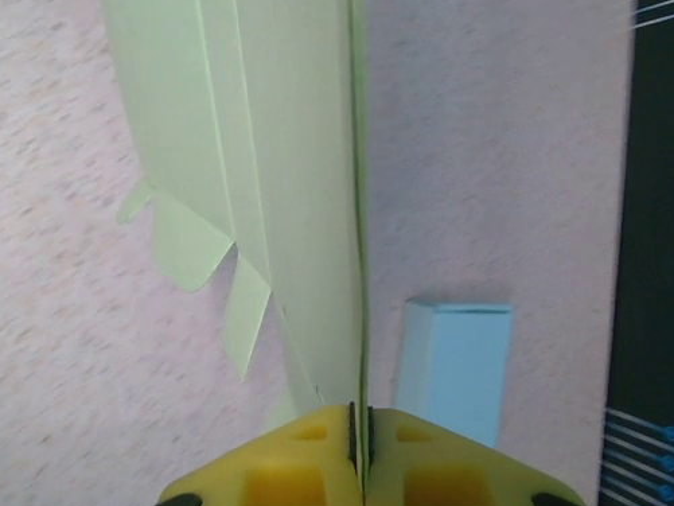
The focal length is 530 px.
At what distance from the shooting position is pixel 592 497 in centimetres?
69.9

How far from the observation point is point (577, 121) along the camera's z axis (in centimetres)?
61.5

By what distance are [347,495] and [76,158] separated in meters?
0.379

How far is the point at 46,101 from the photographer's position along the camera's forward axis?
0.366 metres

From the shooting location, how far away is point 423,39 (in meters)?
0.503

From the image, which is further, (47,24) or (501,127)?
(501,127)

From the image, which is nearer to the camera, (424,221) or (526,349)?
(424,221)

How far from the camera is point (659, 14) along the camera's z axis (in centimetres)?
61.6

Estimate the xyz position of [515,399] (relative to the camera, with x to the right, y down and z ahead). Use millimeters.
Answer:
(209, 171, 611)

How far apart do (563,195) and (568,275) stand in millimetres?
98

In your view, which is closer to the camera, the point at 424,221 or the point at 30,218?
the point at 30,218

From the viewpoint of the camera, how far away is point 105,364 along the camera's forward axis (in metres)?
0.402

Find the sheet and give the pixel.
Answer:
[268, 112]

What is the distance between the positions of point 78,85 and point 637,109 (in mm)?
629

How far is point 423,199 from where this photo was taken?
52.2cm

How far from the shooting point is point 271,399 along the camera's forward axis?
1.533ft

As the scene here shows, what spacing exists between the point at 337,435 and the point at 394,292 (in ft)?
1.451

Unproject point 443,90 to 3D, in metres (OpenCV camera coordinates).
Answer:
(0.107, -0.163, 0.520)
